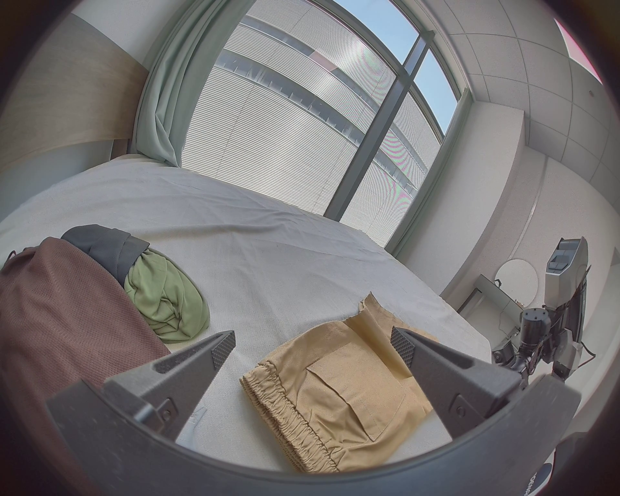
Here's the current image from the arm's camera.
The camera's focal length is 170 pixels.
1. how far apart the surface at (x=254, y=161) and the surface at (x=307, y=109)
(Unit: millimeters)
541 millimeters.
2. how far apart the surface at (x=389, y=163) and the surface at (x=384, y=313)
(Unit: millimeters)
1572 millimeters.
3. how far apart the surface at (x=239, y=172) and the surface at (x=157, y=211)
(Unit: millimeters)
802 millimeters.
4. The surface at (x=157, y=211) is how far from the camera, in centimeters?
32 centimeters.
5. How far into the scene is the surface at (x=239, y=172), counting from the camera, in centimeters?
101 centimeters.
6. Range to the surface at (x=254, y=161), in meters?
1.01 meters.
